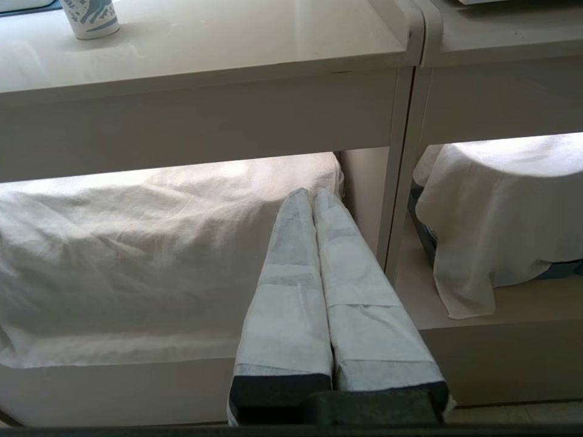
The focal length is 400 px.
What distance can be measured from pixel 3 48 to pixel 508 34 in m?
0.555

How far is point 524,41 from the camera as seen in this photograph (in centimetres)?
37.1

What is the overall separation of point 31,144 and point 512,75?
489 millimetres

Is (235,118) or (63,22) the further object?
(63,22)

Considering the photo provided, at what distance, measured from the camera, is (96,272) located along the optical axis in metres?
0.696

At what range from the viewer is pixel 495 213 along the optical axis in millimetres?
660

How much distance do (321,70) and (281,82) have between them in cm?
3.9

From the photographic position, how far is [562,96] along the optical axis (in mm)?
406

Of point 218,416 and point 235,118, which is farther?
point 218,416

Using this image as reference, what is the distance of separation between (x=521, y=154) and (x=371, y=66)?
0.412 meters

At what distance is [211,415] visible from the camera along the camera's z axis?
36.30 inches

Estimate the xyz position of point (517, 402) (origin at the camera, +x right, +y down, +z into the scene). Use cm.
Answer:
(55.1, 45.0, 97.6)

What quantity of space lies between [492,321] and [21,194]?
2.918 ft

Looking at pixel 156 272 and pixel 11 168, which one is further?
pixel 156 272

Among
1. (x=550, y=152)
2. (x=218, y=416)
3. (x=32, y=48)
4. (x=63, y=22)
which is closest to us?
(x=32, y=48)

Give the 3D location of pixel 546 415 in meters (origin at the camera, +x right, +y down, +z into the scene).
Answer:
(0.619, 0.479, 0.971)

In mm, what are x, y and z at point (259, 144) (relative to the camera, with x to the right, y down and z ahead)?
(-34, -79, 426)

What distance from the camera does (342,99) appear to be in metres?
0.395

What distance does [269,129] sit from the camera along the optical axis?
41.4 centimetres

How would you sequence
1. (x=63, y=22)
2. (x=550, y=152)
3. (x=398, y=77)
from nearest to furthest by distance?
(x=398, y=77) → (x=63, y=22) → (x=550, y=152)

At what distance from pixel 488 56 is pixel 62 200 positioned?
70.1cm

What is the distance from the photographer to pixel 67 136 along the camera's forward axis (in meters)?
0.401

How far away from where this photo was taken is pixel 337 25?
424 millimetres
